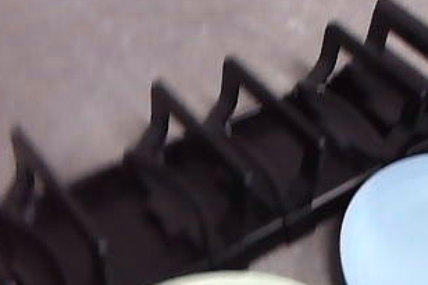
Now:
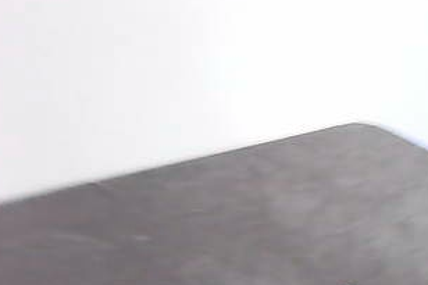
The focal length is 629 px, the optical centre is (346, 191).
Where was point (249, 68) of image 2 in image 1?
out of view
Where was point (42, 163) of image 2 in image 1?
out of view
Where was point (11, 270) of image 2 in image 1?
out of view
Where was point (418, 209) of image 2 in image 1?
out of view
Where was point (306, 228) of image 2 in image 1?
out of view
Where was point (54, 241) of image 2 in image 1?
out of view
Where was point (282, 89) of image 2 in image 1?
out of view
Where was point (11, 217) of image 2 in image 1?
out of view
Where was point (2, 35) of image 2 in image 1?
out of view
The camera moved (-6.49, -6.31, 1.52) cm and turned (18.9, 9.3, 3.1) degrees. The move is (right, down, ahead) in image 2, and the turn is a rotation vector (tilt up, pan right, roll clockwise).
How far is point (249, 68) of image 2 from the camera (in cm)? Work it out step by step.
Match in image 1: out of view, so can't triangulate
Depth ≈ 86.4 cm
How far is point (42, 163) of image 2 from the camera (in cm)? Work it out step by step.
Match in image 1: out of view, so can't triangulate
Depth ≈ 68.6 cm
